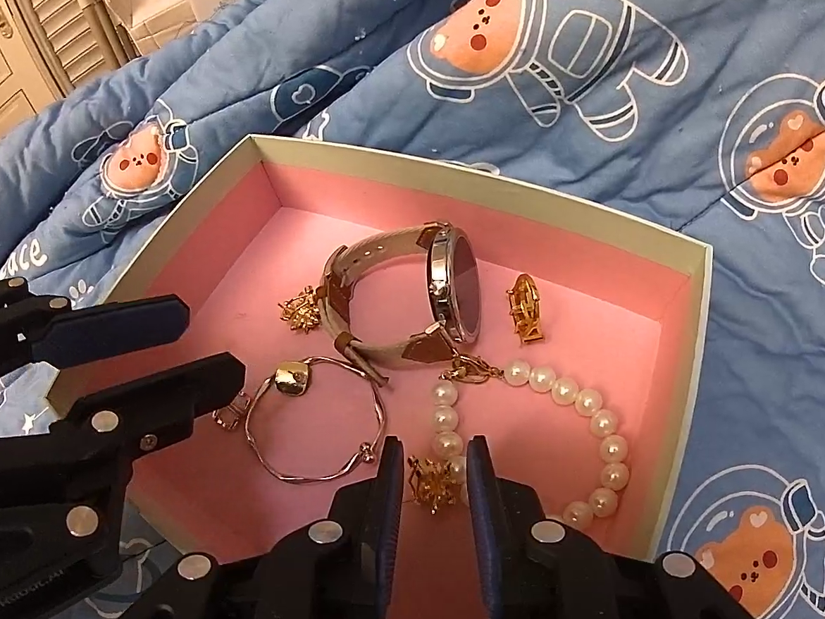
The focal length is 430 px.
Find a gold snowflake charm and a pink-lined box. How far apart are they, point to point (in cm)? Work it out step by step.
Gold snowflake charm: pixel (431, 484), depth ≈ 13.5 cm
Pink-lined box: pixel (623, 284), depth ≈ 15.3 cm
Difference in the image plane ≈ 9.9 cm
Depth difference = 15.3 − 13.5 = 1.8 cm
Total distance = √(difference in the image plane² + depth difference²) = √(9.9² + 1.8²) = 10.1 cm
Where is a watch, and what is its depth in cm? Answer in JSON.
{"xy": [451, 261], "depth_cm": 13.6}
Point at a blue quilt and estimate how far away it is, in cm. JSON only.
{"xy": [759, 70], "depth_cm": 10.8}
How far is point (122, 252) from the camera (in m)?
0.21
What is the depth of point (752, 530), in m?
0.11
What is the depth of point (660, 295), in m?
0.15
